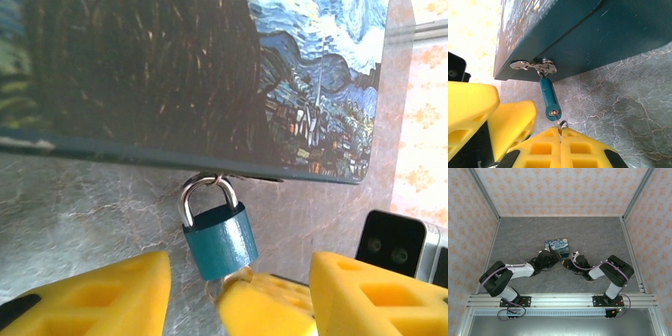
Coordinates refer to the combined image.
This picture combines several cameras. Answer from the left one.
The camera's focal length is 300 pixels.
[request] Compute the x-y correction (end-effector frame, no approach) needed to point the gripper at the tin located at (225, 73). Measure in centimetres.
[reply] left 0 centimeters, then up 6 centimeters
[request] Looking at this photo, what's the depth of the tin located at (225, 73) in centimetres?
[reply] 6 centimeters
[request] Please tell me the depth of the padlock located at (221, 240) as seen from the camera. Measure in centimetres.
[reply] 11 centimeters
